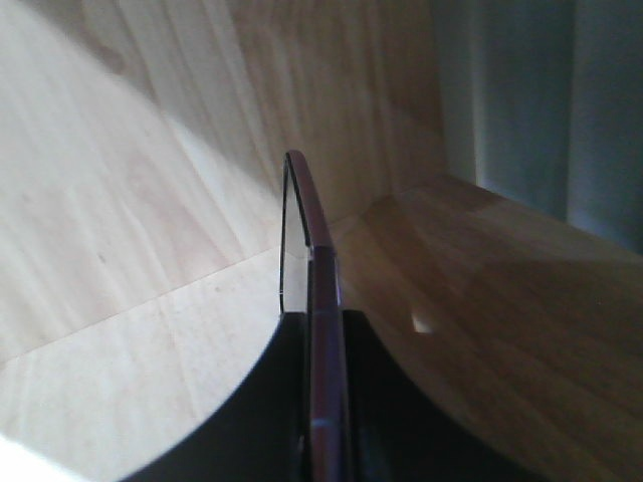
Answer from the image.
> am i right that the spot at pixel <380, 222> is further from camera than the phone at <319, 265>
yes
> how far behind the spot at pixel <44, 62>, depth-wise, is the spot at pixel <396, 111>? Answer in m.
0.074
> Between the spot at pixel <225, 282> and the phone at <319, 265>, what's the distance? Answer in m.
0.142
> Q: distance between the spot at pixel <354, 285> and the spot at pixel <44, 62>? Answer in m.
0.160
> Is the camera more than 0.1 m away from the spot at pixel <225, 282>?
yes
